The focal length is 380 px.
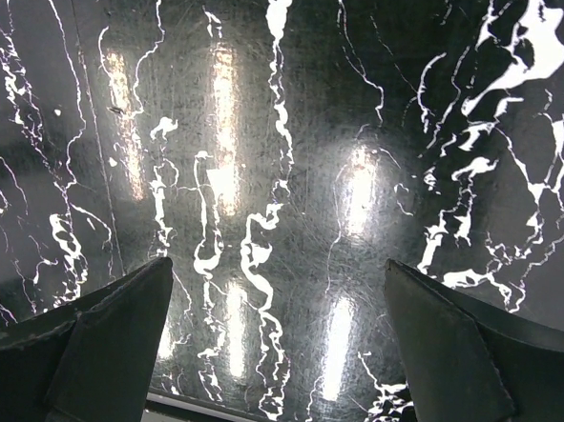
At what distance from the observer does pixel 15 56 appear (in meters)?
0.244

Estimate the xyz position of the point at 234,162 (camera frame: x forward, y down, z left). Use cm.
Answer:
(24.3, -3.1, 3.1)

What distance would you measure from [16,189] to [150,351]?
0.835ft

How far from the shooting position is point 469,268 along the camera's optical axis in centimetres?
23.8

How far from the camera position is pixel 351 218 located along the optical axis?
0.794 ft

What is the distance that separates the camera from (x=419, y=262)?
0.804 feet

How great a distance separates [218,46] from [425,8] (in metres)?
0.109

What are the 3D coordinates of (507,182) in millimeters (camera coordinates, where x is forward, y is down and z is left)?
(209, -16, -126)

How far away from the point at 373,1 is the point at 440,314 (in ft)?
0.513

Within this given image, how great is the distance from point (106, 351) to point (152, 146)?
182mm

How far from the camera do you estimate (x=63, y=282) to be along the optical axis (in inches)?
13.46

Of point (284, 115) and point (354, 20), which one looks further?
point (284, 115)

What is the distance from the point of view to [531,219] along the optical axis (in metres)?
0.215

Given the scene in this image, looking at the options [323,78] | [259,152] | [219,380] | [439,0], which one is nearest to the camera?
[439,0]

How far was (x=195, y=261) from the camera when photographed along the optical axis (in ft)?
0.954

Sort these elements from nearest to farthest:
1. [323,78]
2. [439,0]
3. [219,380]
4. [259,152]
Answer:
[439,0] < [323,78] < [259,152] < [219,380]

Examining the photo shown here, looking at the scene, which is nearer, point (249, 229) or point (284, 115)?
point (284, 115)

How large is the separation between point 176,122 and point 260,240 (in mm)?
98

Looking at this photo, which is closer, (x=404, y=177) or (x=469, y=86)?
(x=469, y=86)

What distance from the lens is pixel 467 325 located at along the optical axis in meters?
0.084

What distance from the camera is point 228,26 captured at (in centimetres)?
20.5

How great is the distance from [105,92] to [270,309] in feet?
0.640

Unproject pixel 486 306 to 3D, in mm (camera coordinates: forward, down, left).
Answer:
(95, 25, -53)
